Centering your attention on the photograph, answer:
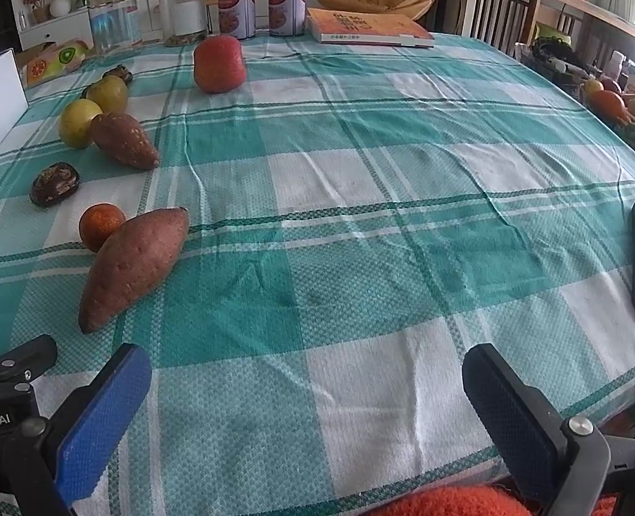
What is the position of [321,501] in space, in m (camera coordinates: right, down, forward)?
(0.003, 0.103, 0.131)

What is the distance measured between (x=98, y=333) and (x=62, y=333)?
2.6cm

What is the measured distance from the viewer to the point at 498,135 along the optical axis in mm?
347

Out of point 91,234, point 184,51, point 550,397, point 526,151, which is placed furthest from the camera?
point 184,51

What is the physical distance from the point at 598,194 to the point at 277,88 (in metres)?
0.37

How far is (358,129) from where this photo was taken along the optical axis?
33.0cm

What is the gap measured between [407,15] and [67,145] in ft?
6.04

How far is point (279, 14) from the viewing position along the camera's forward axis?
1.723 ft

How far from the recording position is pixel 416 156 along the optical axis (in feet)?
1.00

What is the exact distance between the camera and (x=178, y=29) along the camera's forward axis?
1.673 feet

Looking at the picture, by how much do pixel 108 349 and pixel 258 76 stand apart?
37.5 cm

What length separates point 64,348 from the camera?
16.6 centimetres

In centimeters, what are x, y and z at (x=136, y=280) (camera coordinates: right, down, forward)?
(-9.4, 1.3, 17.6)

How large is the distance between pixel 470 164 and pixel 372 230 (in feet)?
0.44

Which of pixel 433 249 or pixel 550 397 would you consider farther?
pixel 433 249

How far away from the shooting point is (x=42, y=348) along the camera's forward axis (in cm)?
14.8

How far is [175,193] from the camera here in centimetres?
25.6

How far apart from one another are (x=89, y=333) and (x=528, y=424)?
0.20m

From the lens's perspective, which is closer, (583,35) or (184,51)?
(184,51)

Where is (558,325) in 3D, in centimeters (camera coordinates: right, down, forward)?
(15.0, 4.3, 19.2)

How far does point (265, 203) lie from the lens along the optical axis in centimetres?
25.2

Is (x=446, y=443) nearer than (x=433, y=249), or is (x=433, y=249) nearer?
(x=446, y=443)

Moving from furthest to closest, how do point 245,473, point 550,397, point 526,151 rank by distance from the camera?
1. point 526,151
2. point 550,397
3. point 245,473
